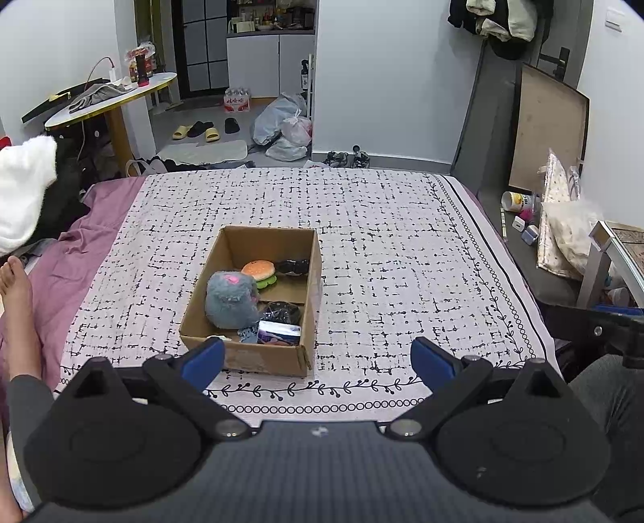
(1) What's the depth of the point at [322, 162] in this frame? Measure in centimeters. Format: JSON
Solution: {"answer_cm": 163.4}
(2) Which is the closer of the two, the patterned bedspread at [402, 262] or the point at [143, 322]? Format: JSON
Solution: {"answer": "point at [143, 322]"}
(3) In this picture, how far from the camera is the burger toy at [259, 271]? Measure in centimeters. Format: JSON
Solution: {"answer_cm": 47.7}
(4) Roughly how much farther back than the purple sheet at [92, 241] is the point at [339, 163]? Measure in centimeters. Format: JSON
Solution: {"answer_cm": 102.8}
